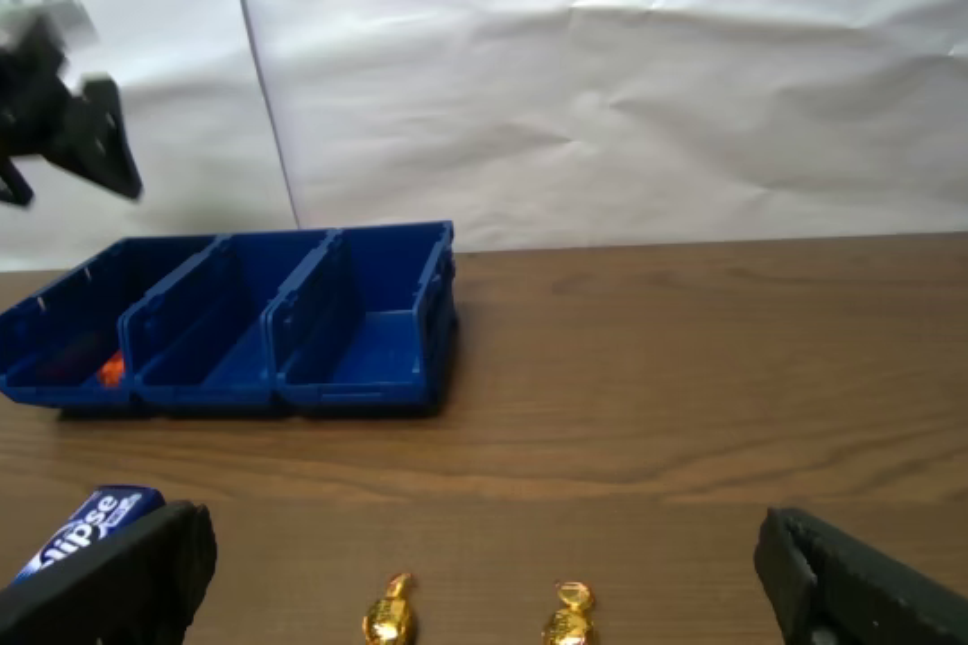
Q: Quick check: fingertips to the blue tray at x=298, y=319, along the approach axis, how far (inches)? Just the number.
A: 10.9
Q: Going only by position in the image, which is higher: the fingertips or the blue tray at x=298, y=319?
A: the blue tray at x=298, y=319
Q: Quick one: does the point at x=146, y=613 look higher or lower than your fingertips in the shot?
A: lower
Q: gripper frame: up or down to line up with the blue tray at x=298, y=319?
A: down
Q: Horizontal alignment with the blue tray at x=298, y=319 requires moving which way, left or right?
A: left
